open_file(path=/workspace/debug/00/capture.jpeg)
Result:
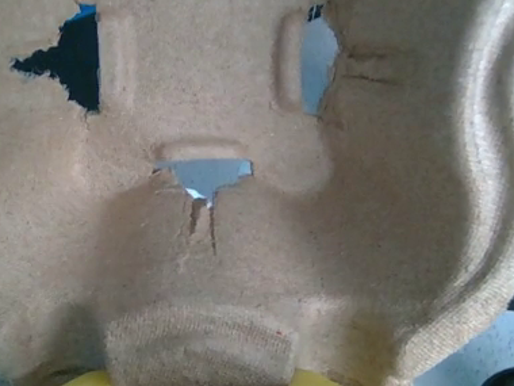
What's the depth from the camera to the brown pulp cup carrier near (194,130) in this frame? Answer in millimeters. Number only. 114
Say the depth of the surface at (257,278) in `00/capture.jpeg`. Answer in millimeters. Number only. 91
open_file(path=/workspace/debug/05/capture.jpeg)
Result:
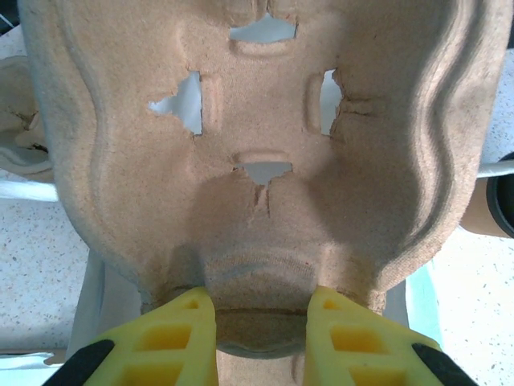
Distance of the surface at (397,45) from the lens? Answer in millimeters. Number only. 82
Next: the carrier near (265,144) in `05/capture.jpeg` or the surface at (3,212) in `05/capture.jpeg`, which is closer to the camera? carrier near (265,144) in `05/capture.jpeg`
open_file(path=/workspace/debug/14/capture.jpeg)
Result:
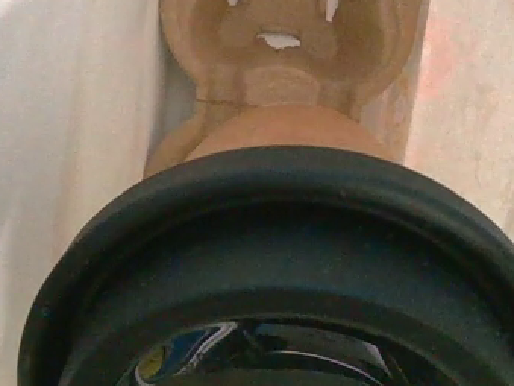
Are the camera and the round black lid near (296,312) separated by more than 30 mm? Yep.
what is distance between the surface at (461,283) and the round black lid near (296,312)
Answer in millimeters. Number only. 25
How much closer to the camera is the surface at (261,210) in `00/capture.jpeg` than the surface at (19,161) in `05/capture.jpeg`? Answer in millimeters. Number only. 167
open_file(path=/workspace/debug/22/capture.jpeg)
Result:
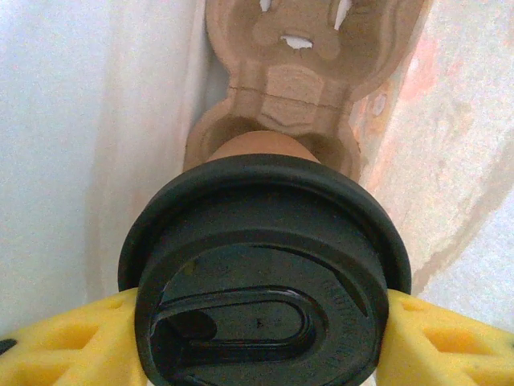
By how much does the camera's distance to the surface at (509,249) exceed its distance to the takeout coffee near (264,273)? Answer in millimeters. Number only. 198
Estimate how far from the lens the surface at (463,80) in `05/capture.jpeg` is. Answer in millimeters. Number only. 68
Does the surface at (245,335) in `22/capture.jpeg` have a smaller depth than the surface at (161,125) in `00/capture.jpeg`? Yep.
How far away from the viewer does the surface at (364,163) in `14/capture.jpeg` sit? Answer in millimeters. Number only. 79
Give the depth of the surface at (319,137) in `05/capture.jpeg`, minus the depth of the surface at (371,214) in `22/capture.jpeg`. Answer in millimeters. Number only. 33
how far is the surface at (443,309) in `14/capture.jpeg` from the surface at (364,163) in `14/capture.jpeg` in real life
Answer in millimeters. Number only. 22
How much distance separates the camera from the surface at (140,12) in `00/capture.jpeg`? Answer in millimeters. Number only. 106
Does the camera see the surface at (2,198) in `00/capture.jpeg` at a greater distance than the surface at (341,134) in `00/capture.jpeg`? Nope.
